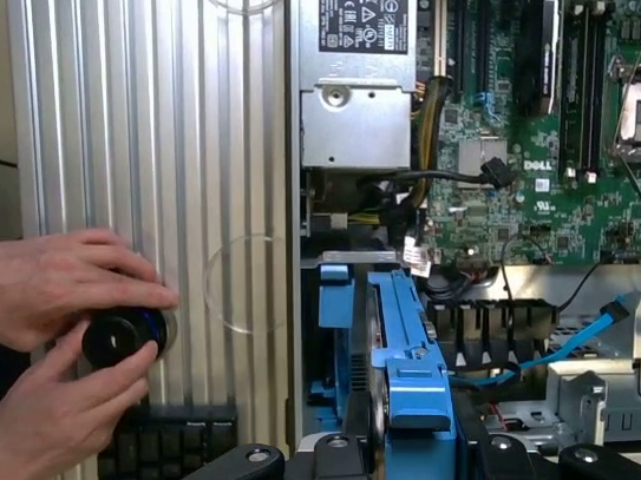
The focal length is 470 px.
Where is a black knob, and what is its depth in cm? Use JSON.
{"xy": [116, 339], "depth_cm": 38.4}
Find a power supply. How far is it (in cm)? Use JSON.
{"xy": [359, 60], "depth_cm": 26.1}
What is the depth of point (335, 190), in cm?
40.8
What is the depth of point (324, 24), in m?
0.26
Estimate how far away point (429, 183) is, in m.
0.34
